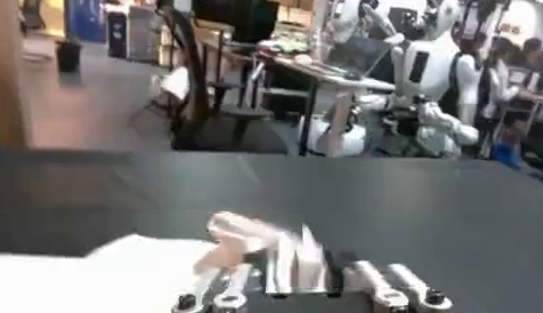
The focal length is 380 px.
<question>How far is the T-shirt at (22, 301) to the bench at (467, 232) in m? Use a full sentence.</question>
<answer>The estimated distance from the bench at (467, 232) to the T-shirt at (22, 301) is 0.51 metres.</answer>
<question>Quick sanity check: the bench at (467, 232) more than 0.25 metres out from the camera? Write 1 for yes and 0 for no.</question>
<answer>1</answer>
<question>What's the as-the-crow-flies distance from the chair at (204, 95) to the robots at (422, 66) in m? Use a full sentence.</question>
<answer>The direct distance between the chair at (204, 95) and the robots at (422, 66) works out to 1.15 metres.</answer>
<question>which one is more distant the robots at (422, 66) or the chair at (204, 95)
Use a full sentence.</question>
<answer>As for the robots at (422, 66) and the chair at (204, 95), the farther away is the robots.</answer>
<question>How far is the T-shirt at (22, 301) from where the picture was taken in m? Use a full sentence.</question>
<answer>The distance from the camera to the T-shirt at (22, 301) is 0.28 metres.</answer>
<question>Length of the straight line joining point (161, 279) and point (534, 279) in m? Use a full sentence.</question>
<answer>Between point (161, 279) and point (534, 279), the distance is 0.41 metres.</answer>
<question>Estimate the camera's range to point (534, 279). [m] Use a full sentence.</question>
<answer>The camera sees point (534, 279) at a depth of 0.41 metres.</answer>
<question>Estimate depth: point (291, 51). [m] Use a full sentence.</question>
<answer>The depth at point (291, 51) is 2.29 metres.</answer>
